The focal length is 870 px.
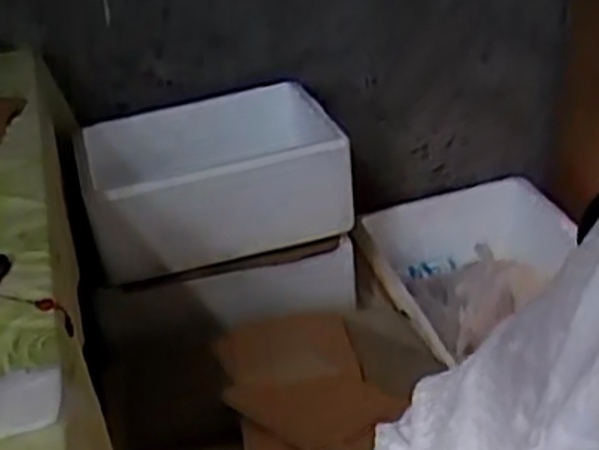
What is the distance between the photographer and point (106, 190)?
1209 mm

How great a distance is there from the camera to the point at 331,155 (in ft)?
4.31

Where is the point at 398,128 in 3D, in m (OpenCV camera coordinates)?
(0.186, -0.182, 1.711)

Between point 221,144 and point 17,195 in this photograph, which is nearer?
point 17,195

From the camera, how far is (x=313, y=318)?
4.174 feet

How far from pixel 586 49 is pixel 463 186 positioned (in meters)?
0.37

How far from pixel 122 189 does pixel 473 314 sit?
60.7 centimetres

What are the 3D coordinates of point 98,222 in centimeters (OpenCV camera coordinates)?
(-27.9, -0.5, 118.9)

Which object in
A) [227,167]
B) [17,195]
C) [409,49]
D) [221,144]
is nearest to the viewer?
[17,195]

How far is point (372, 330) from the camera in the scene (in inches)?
48.40

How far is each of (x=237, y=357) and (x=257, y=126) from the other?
504 mm

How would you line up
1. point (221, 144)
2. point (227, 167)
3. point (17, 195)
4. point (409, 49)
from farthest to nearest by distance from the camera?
point (409, 49) → point (221, 144) → point (227, 167) → point (17, 195)

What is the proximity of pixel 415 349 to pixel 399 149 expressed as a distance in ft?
2.10

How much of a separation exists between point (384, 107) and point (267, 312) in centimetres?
50.5

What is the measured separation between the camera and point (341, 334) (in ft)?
3.96

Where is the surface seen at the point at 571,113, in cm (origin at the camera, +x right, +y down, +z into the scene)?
(49.8, -20.2, 168.9)

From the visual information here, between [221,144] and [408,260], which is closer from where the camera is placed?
[221,144]

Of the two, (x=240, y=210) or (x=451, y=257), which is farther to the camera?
(x=451, y=257)

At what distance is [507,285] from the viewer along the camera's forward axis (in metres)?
1.44

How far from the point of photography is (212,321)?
1360 millimetres

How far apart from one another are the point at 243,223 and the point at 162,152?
0.689ft

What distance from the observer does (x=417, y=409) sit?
16.10 inches

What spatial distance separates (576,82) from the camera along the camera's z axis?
5.405 ft
